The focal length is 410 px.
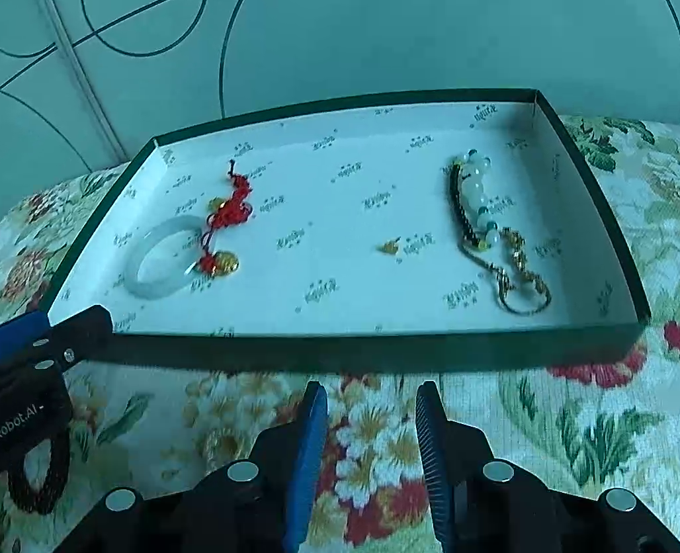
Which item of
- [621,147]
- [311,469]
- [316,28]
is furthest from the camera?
[316,28]

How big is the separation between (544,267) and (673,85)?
314 millimetres

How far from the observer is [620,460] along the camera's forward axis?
0.13 metres

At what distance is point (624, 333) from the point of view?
0.13 meters

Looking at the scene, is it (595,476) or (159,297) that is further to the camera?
(159,297)

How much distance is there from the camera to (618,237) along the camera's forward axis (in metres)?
0.16

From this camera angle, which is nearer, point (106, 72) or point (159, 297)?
point (159, 297)

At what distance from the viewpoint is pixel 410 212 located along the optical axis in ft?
0.80

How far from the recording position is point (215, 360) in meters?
0.19

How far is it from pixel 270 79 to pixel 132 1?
0.573 feet

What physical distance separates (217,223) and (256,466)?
8.22 inches

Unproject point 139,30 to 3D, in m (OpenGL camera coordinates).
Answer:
(-0.209, 0.251, -0.323)

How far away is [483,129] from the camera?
0.29 metres

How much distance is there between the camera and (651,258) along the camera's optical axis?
0.19 m

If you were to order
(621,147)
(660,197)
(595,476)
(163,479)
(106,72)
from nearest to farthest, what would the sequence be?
(595,476) < (163,479) < (660,197) < (621,147) < (106,72)

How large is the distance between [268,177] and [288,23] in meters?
0.15

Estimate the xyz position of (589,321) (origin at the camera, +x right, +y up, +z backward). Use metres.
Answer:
(0.121, -0.021, -0.171)

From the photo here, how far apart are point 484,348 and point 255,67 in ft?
1.11

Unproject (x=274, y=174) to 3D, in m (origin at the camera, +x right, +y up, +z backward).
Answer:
(-0.050, 0.077, -0.303)

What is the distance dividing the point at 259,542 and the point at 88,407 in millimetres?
194

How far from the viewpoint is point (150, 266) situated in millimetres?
264

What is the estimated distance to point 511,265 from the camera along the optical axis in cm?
20.2
